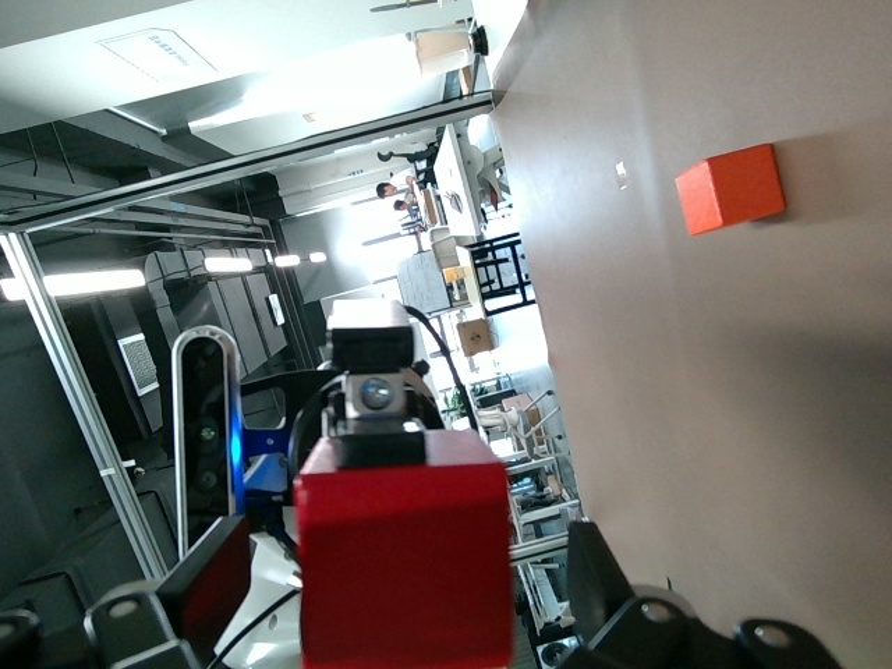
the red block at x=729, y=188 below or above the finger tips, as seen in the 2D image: above
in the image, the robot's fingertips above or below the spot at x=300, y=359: below
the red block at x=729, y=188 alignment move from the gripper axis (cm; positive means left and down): -20.4, -13.6
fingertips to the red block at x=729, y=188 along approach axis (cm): 21.6
